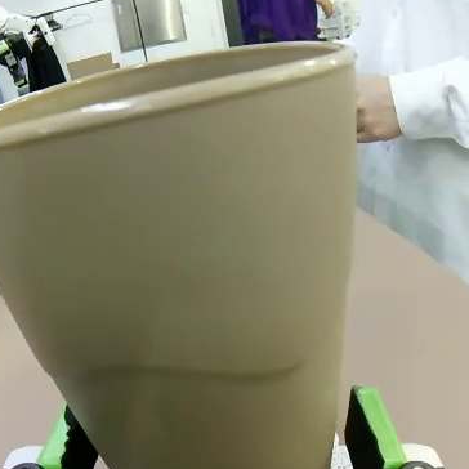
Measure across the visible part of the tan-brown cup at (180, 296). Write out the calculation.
Real size ≈ 6.2 cm
Endpoints: (3, 296), (345, 296)
Apparent size = 345 - 3 = 342 px
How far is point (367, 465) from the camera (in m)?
0.105
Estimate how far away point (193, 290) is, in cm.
6.7
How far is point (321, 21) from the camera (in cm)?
259.3
